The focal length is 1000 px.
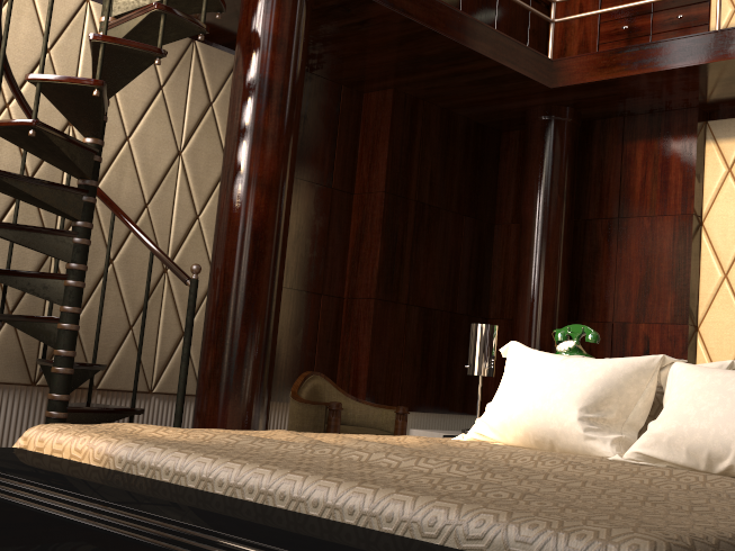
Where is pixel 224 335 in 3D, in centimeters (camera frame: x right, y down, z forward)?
(-57, 24, 403)

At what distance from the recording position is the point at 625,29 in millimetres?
6092

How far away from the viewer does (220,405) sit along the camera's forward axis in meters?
4.00

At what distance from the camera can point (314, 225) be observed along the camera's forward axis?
5563 millimetres

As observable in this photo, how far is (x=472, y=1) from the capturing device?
5.93m

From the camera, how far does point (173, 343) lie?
489 cm

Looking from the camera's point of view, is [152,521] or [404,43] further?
[404,43]

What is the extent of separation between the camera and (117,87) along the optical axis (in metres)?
3.88

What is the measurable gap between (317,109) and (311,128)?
13 centimetres

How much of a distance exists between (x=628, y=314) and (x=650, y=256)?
346mm

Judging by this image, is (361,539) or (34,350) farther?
(34,350)

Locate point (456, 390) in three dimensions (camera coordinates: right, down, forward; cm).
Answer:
(54, 70, 609)

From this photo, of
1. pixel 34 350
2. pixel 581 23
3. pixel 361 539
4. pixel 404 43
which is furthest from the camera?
pixel 581 23

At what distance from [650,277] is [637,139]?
32.1 inches

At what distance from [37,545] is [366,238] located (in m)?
4.23

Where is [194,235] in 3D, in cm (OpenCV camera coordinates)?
(-86, -20, 498)

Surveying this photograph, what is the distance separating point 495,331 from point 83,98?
1.72 meters

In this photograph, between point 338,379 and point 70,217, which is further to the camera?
point 338,379

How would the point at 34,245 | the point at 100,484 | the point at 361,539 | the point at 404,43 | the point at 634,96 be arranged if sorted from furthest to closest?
the point at 634,96 → the point at 404,43 → the point at 34,245 → the point at 100,484 → the point at 361,539

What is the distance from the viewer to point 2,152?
4256 millimetres

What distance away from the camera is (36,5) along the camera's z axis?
4.37m

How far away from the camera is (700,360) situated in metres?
5.42

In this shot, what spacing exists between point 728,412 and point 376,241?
11.5ft
